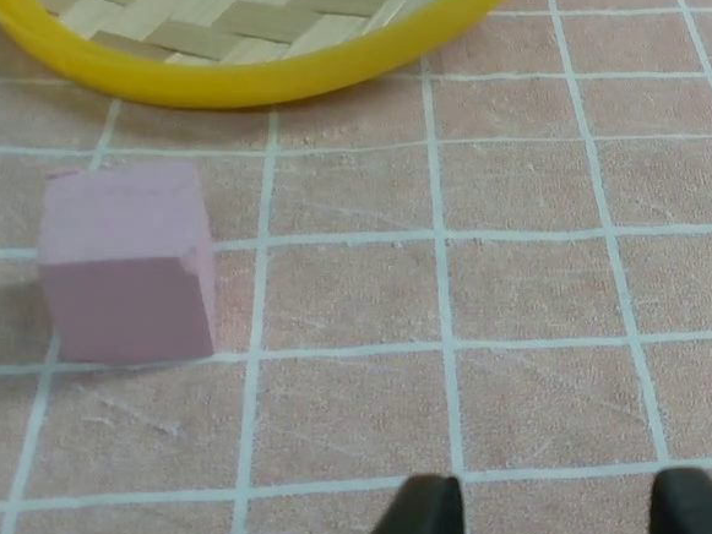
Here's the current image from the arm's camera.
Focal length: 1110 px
(1) Can you tell how far the pink cube at x=126, y=260 is from the camera? Give it in meters. A rough figure will do. Just the number.
Solution: 0.26
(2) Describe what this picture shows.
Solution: A pinkish-purple cube sits on a checked cloth near a yellow-rimmed woven tray, with two dark gripper tips at the bottom edge.
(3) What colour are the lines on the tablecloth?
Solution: The lines are a pale bluish white.
(4) What distance is point x=162, y=125 from the camera at? Give it in meters. A rough figure will do. Just the number.
Solution: 0.35
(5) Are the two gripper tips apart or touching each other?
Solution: The gripper tips are apart.
(6) Depth check: which is nearer the camera, point x=471, y=140 or point x=267, y=505?
Solution: point x=267, y=505
(7) depth of point x=512, y=88
Give it in meters. A rough figure will do. Just the number.
Solution: 0.35
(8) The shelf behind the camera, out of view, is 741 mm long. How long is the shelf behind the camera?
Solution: 741 mm
